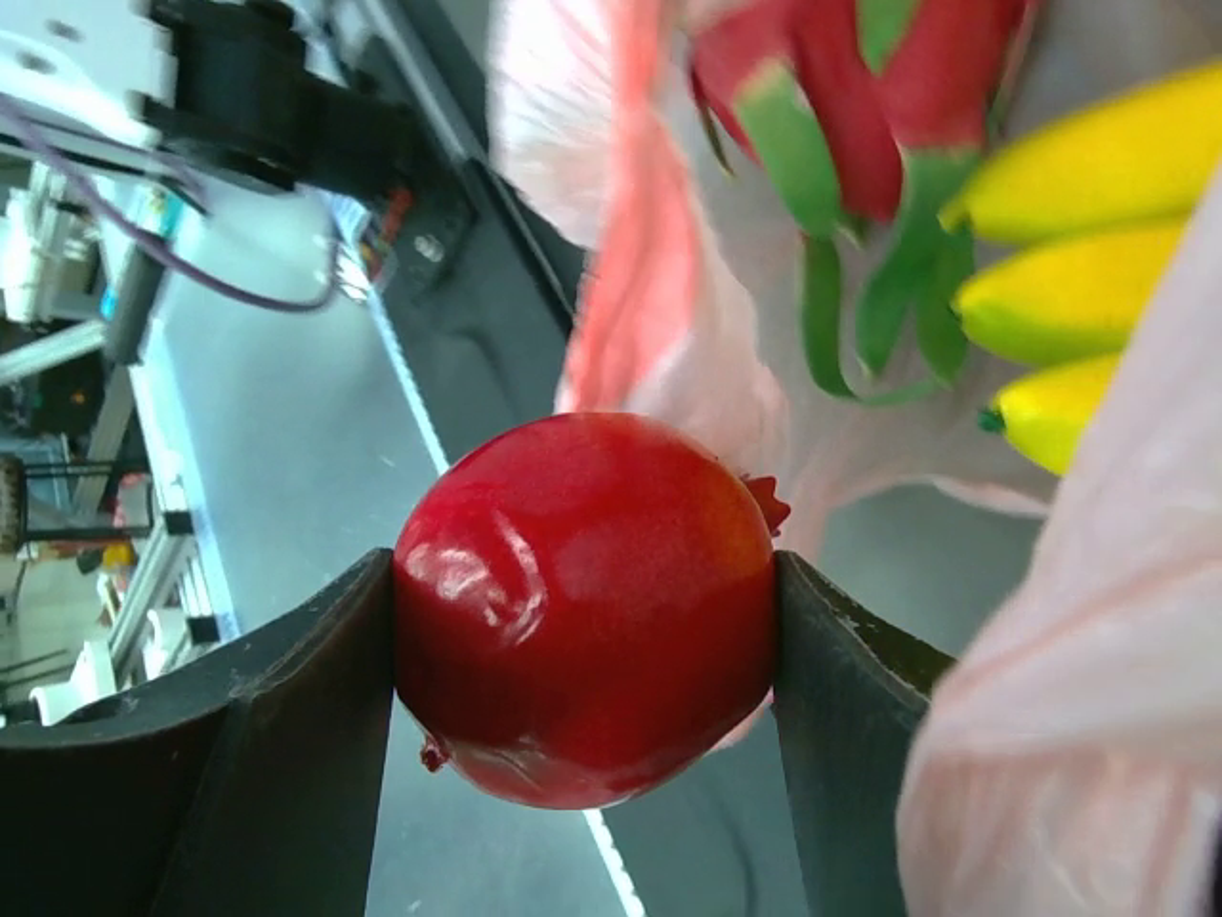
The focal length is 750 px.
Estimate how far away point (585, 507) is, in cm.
11.4
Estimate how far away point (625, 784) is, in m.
0.116
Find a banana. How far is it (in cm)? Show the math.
Position in the image: (1062, 300)
Opposite edges: (1063, 241), (1086, 355)
Apparent span = √((1086 - 1063)² + (355 - 241)²) = 116 px
Physical span ≈ 2.6 cm
Distance = focal length · physical span / apparent span = 750 · 2.6 / 116 = 16.8 cm
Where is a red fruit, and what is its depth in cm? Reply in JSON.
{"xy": [587, 619], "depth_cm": 10.9}
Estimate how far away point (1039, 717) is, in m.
0.071
